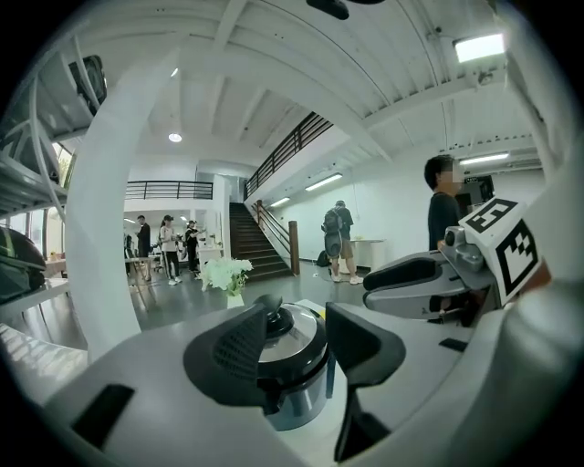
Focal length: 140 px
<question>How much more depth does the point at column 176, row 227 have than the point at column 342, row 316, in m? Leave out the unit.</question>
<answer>4.83</answer>
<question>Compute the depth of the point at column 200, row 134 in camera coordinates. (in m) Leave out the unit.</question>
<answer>4.99</answer>
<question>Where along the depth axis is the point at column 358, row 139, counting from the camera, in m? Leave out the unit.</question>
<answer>1.81</answer>
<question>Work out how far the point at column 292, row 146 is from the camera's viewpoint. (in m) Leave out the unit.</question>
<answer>3.29</answer>
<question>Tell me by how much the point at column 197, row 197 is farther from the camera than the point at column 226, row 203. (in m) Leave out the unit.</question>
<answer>3.08</answer>
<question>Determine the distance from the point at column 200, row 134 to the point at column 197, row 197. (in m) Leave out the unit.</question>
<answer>3.17</answer>
